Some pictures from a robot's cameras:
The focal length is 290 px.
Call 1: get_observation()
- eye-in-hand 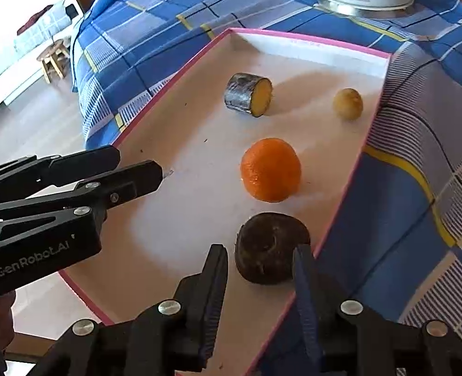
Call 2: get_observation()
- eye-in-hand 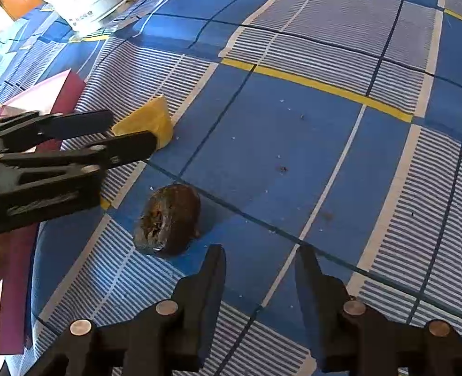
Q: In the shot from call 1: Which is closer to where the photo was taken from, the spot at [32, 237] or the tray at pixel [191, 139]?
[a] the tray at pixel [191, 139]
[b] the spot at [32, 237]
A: [b] the spot at [32, 237]
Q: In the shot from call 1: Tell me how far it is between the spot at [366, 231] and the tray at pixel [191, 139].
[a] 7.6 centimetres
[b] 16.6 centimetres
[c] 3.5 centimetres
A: [b] 16.6 centimetres
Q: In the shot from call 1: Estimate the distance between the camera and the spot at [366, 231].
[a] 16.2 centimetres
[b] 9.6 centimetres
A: [a] 16.2 centimetres
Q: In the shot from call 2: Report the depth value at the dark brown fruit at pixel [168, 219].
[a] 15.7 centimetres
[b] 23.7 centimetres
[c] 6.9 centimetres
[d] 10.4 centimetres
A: [a] 15.7 centimetres
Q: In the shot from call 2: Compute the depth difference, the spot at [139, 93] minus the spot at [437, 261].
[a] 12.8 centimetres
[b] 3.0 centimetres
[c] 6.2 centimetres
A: [a] 12.8 centimetres
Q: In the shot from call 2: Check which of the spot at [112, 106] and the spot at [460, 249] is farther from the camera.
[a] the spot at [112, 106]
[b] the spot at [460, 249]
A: [a] the spot at [112, 106]
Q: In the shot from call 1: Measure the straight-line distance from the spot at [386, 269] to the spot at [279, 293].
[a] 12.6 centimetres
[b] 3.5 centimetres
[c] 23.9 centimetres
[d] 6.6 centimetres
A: [d] 6.6 centimetres
